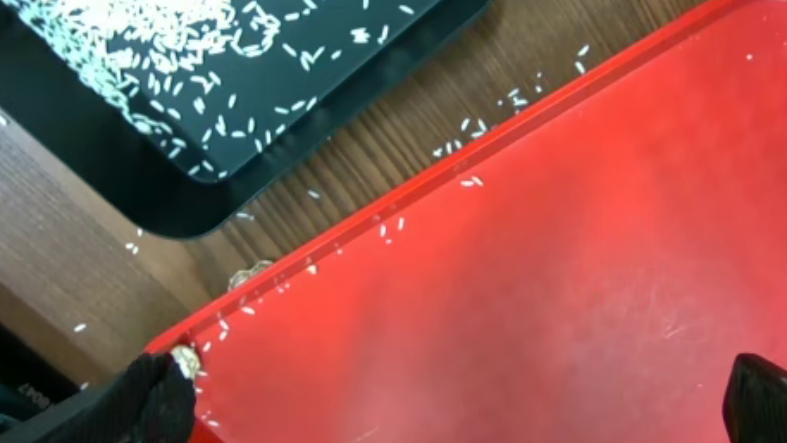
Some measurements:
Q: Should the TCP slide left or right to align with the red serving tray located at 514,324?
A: right
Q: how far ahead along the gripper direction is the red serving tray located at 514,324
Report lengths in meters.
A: 0.169
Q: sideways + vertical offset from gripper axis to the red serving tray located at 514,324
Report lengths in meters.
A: right 0.030, down 0.130
